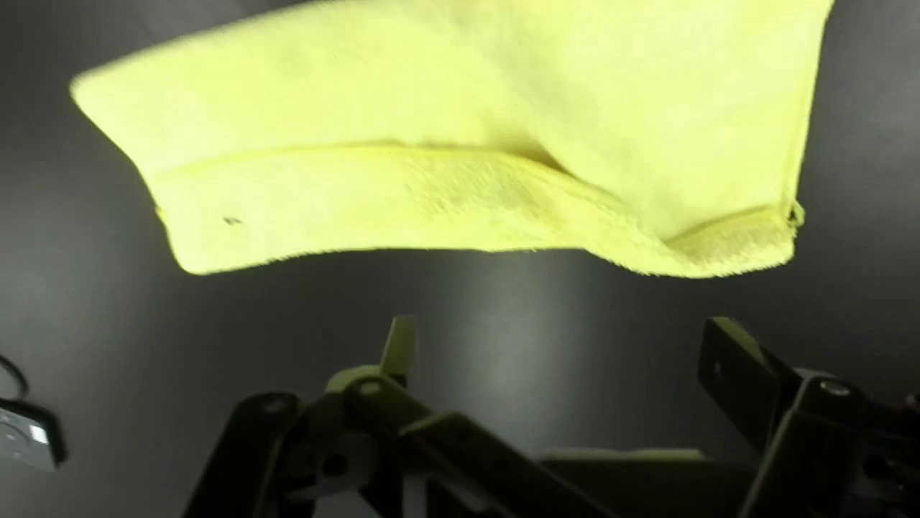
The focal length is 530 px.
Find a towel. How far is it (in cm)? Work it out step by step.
Position in the image: (340, 124)
Opposite edges: (111, 138), (805, 138)
Size in the image = 805 - 111 = 694 px
True size ≈ 36.5 cm
Distance = focal length · true size / size in the image = 530 · 36.5 / 694 = 27.9 cm
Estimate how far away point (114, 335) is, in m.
0.42
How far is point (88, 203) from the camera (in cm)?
35.6
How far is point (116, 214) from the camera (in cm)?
35.6
